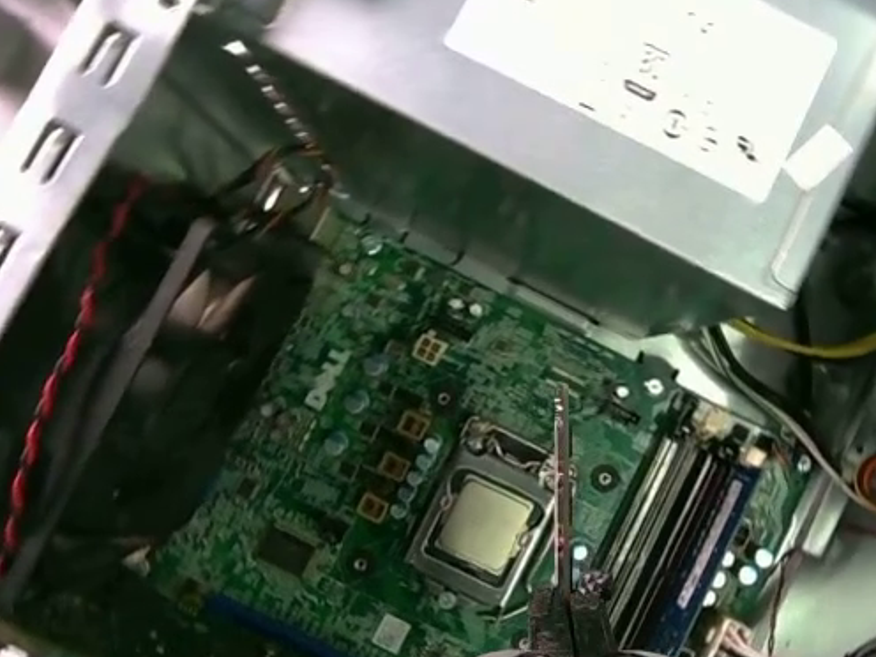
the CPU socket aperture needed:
4.7 centimetres
